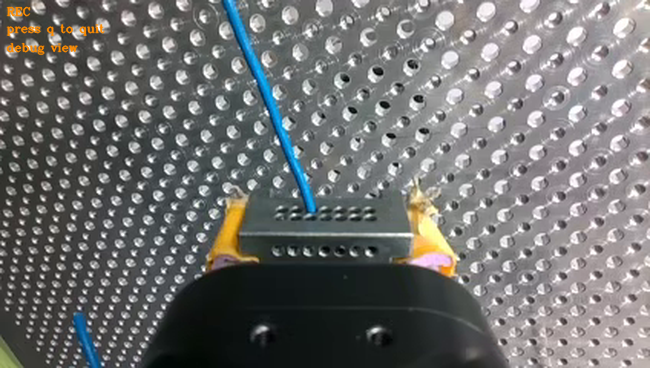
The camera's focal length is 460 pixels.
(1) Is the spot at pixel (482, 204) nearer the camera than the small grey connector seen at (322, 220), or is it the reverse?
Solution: small grey connector seen at (322, 220)
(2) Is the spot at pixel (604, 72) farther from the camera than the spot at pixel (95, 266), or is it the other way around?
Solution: spot at pixel (95, 266)
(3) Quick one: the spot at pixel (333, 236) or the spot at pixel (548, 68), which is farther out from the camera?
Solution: spot at pixel (548, 68)
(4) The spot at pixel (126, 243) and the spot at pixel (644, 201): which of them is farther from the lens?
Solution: spot at pixel (126, 243)
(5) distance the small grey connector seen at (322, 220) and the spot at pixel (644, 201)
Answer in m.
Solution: 0.229
